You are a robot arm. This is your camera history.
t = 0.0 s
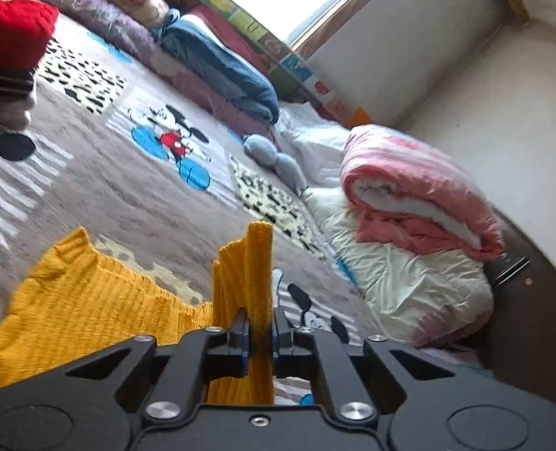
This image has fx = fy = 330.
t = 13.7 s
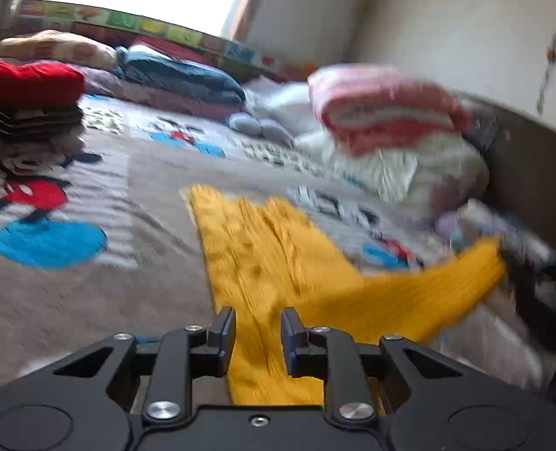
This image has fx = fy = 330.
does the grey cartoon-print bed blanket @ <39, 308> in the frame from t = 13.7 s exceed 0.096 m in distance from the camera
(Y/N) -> Y.
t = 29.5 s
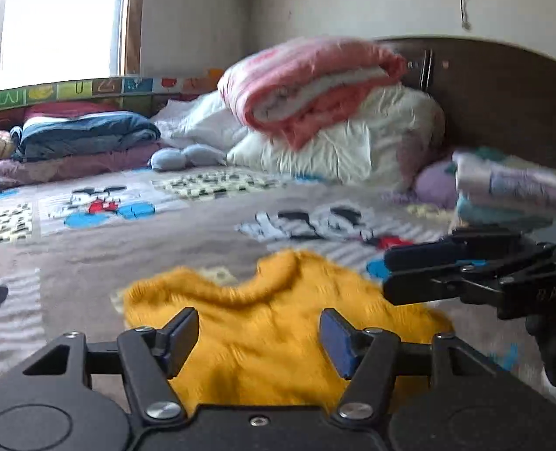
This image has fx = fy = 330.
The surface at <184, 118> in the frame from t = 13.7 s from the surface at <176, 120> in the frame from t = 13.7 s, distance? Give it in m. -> 0.096
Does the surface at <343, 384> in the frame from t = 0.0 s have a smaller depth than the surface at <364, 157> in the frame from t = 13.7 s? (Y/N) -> Y.
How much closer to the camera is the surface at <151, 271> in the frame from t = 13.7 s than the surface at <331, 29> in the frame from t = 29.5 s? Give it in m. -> 1.136
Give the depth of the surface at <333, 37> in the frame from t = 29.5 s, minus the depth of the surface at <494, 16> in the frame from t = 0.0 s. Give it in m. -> -0.487
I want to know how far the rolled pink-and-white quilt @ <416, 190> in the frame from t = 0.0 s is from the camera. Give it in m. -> 0.882
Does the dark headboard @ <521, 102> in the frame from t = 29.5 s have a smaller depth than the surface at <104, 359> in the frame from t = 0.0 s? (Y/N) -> N.
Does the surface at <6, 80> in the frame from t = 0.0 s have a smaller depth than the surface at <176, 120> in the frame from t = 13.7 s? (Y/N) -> Y.
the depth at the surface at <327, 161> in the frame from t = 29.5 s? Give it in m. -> 0.864
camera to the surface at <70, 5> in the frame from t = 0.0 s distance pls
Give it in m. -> 0.743
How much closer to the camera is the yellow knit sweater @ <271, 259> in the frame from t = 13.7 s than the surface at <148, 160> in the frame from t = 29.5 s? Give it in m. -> 0.803
